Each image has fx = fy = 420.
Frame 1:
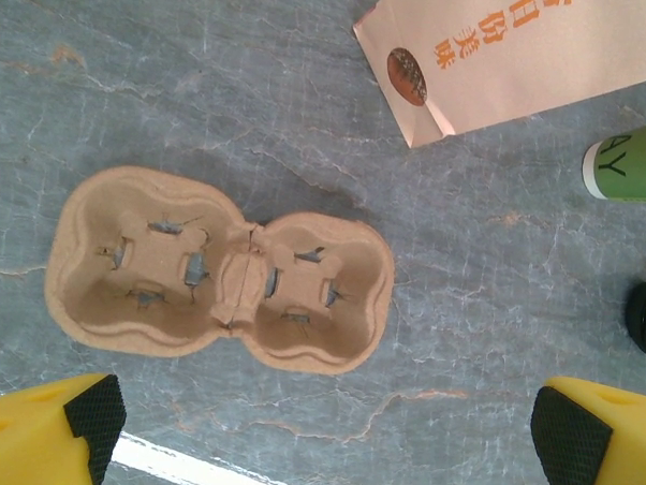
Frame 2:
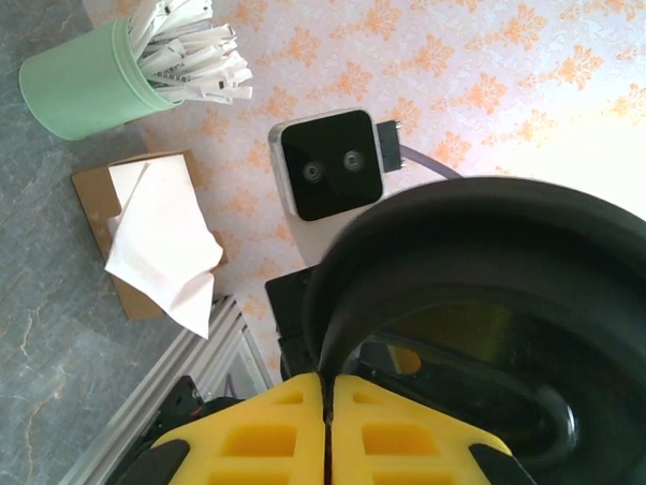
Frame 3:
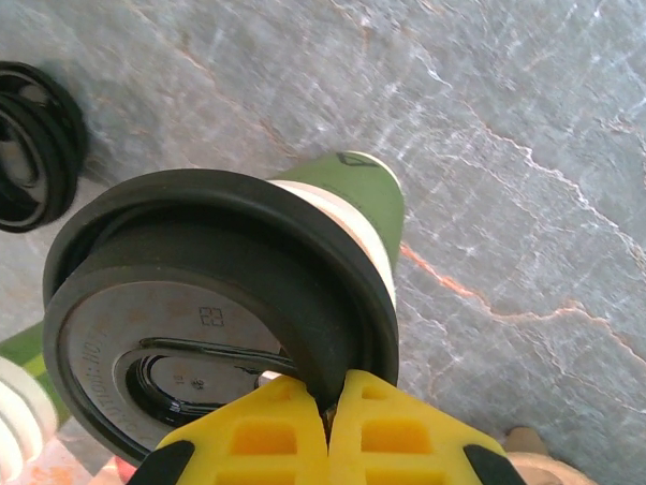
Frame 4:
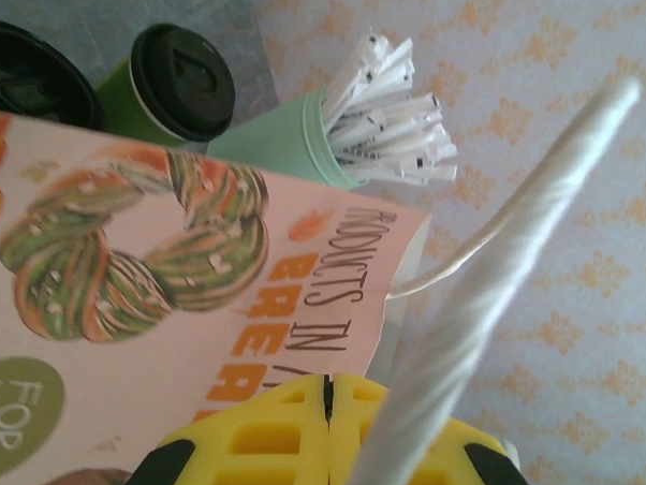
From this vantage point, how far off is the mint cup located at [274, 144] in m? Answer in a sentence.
The photo places the mint cup located at [274, 144] at a depth of 0.417 metres.

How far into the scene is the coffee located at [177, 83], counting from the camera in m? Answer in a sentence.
The depth of the coffee located at [177, 83] is 0.289 metres.

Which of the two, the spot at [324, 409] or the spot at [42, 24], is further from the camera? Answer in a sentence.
Seen from the camera, of the spot at [324, 409] and the spot at [42, 24] the further one is the spot at [42, 24].

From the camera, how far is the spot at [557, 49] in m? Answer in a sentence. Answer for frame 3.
From the lens, the spot at [557, 49] is about 0.190 metres away.

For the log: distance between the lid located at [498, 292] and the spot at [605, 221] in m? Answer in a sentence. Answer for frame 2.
A straight line from the lid located at [498, 292] to the spot at [605, 221] would be 0.020 metres long.

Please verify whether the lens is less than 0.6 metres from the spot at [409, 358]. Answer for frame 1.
yes

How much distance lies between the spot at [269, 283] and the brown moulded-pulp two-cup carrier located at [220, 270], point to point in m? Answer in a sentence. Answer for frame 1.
From the spot at [269, 283] to the brown moulded-pulp two-cup carrier located at [220, 270] it is 0.059 metres.

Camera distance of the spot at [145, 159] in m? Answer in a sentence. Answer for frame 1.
The spot at [145, 159] has a depth from the camera of 0.283 metres.

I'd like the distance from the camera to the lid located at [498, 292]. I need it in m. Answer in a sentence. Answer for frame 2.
From where the picture was taken, the lid located at [498, 292] is about 0.071 metres away.

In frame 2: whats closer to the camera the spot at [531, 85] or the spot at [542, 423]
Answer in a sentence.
Of the two, the spot at [531, 85] and the spot at [542, 423], the one nearest the camera is the spot at [542, 423].

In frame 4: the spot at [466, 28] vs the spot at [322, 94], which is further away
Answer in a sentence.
Of the spot at [466, 28] and the spot at [322, 94], the more remote from the camera is the spot at [466, 28].

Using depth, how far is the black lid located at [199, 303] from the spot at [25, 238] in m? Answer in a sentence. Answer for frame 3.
The distance of the black lid located at [199, 303] from the spot at [25, 238] is about 0.379 metres.

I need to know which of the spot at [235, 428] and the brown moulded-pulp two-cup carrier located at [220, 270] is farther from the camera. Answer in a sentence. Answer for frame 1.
Checking the spot at [235, 428] against the brown moulded-pulp two-cup carrier located at [220, 270], the farther from the camera turns out to be the spot at [235, 428].

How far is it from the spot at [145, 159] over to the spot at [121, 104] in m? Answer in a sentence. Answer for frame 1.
As the crow flies, the spot at [145, 159] to the spot at [121, 104] is 0.039 metres.

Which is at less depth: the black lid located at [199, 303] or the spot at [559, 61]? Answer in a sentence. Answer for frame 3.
Between the black lid located at [199, 303] and the spot at [559, 61], the lens is nearest to the black lid located at [199, 303].

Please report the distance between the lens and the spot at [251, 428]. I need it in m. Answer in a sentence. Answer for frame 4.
The z-distance from the camera to the spot at [251, 428] is 0.071 metres.

